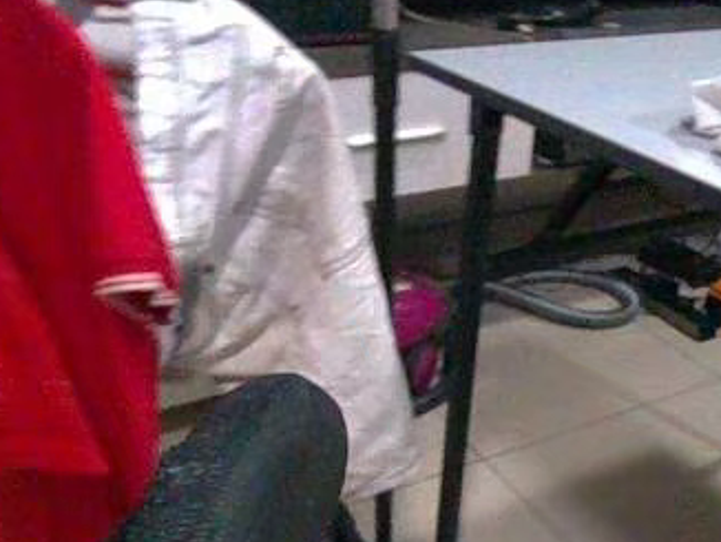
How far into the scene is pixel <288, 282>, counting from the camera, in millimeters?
approx. 771 mm
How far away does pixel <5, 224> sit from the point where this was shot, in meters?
approx. 0.626 m
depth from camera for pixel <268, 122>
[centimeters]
approx. 70.4 cm
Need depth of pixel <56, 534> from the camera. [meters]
approx. 0.745 m
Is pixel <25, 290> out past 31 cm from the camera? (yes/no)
yes
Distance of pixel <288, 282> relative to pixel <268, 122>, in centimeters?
approx. 13.8 cm
